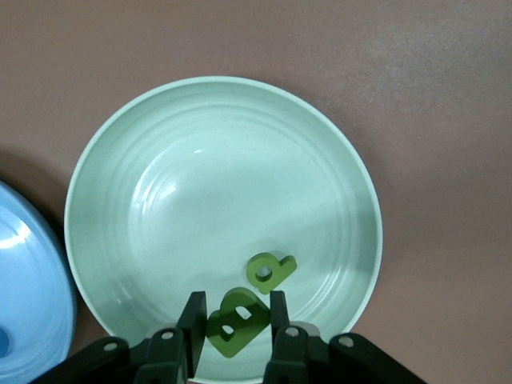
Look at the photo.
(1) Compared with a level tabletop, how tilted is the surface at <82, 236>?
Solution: 52°
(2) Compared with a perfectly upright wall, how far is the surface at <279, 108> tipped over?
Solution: 34°
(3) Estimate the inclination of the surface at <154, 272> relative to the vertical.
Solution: 83°
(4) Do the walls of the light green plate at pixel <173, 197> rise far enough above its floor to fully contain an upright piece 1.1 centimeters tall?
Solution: yes
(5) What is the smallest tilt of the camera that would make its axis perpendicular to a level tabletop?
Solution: 11°
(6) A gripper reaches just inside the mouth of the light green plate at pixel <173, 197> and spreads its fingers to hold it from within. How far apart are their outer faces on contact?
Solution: 18.7 centimeters
